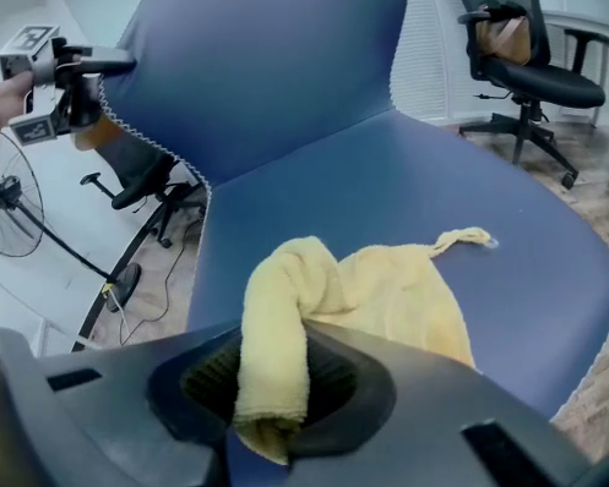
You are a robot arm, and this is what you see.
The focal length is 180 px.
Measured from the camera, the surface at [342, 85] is 221 mm away.
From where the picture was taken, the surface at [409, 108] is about 302 mm away.
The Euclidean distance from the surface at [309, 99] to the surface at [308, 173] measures 117 mm.
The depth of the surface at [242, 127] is 228 mm.
